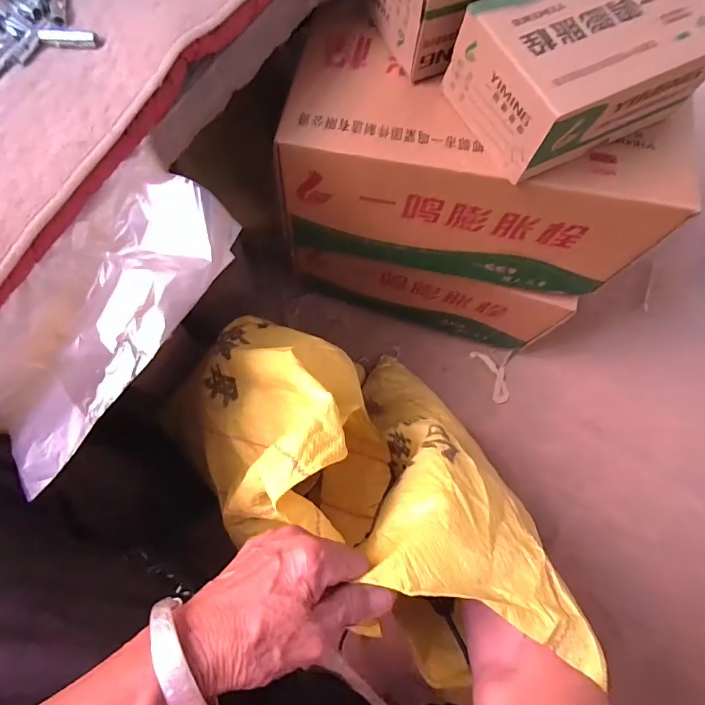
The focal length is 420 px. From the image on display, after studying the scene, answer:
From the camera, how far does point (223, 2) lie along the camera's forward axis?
12.93 inches

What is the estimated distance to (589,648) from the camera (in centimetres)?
28.6

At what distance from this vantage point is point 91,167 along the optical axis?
0.946ft

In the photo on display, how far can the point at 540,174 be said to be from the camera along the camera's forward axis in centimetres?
40.2

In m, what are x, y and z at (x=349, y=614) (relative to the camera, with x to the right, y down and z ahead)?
(-0.003, 0.152, 0.248)

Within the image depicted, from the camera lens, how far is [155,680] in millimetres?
189

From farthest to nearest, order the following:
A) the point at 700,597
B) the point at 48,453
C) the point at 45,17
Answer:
the point at 700,597, the point at 45,17, the point at 48,453

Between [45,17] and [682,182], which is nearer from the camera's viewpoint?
[45,17]

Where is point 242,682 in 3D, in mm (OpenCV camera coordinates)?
(-56, 163, 206)

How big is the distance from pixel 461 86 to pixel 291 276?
38.7cm

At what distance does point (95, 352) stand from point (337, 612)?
0.234 meters

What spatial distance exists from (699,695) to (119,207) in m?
0.913

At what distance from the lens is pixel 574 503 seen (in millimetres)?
697

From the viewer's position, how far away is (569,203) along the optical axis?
429 mm

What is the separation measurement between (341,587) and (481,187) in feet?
1.197

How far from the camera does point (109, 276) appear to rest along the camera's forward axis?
0.999 feet

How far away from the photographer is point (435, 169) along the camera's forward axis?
414 mm

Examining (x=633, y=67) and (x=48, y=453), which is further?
(x=633, y=67)

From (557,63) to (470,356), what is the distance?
0.453 meters

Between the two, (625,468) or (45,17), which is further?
(625,468)

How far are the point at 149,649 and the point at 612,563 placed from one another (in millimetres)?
694

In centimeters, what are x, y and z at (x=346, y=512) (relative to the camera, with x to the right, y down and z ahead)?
(-1.0, 18.6, 49.7)

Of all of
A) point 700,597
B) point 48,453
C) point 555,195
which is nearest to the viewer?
point 48,453
